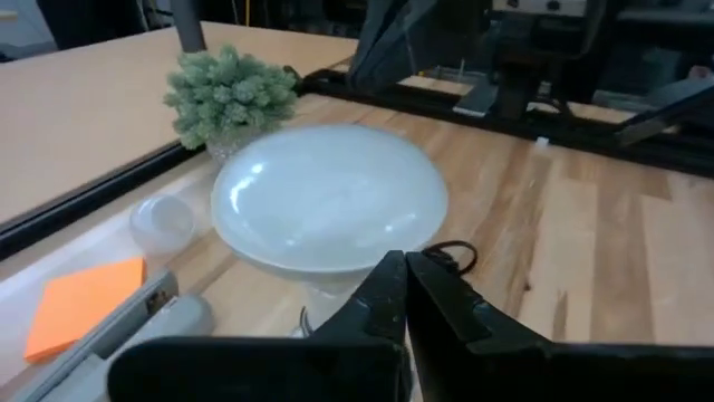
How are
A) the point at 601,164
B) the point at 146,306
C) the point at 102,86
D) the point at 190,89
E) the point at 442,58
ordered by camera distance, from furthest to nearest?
the point at 102,86 > the point at 601,164 > the point at 190,89 > the point at 146,306 > the point at 442,58

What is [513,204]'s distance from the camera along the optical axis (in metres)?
0.40

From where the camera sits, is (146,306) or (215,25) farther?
(215,25)

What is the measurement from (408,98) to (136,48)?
33.14 inches

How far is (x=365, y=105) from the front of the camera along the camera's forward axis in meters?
0.63

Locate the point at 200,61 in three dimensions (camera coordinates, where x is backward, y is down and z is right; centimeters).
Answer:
(-39.2, -15.6, -17.5)

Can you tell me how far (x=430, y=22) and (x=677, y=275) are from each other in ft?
1.06

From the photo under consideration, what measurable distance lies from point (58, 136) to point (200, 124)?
0.34 metres

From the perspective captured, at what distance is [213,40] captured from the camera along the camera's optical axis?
1063 mm

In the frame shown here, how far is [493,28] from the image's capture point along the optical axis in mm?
207

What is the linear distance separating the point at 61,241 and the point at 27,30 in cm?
214.9

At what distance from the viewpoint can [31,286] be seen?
314 mm

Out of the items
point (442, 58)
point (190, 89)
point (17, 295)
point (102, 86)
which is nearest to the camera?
point (442, 58)

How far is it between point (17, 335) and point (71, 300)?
0.128 feet

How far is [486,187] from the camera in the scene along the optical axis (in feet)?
1.41

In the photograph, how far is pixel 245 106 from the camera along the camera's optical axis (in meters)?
0.39

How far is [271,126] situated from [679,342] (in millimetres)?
414

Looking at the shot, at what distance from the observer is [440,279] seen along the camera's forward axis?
8.3 cm

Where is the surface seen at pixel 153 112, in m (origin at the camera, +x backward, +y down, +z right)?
(-0.629, -0.162, -0.363)

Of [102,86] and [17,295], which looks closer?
[17,295]

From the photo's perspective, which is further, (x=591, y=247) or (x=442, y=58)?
(x=591, y=247)

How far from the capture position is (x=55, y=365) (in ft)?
0.71

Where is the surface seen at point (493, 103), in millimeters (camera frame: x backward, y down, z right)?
(-553, -156, 205)
